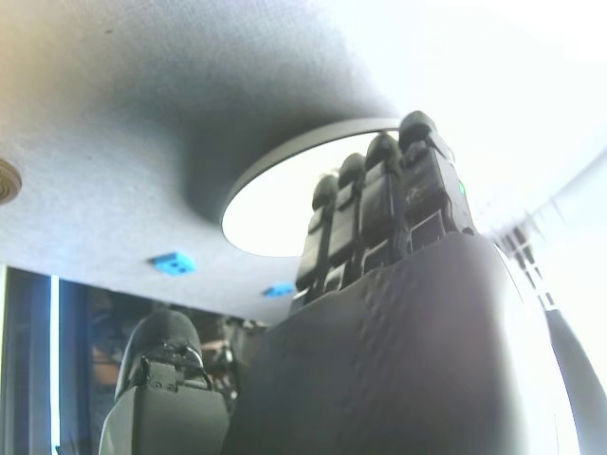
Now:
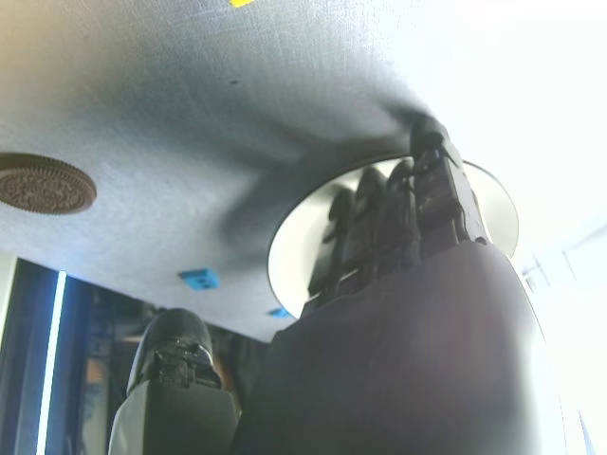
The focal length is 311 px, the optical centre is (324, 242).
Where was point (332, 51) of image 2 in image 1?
out of view
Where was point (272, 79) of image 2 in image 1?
[148, 19]
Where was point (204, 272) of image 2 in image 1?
[174, 255]
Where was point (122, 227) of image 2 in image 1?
[67, 214]
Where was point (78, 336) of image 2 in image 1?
[79, 338]
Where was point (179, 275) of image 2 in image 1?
[150, 261]
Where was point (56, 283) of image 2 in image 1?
[50, 288]
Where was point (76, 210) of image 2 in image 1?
[4, 201]
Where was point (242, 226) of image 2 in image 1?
[191, 199]
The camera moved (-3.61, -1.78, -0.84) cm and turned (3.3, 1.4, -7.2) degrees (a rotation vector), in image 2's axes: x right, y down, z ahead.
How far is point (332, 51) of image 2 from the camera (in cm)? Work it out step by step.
In image 1: out of view, so can't triangulate
Estimated depth ≈ 11.8 cm
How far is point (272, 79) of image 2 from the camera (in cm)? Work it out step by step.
In image 1: (148, 19)
Lens distortion: small
Corrected for the turn = (148, 19) rotated by (-3.3, -1.4, 7.2) degrees = (173, 23)
Disparity in x = 173 - 272 = -99 px
Pixels from centre = 173 - 324 = -151 px
Depth = (focal length × move right - pixels from centre × move ahead) / disparity = (311 × (-3.61) - (-151) × (-0.84)) / (-99) = (-1122.71 - 126.84) / (-99) = -1249.55 / (-99) = 12.6 cm
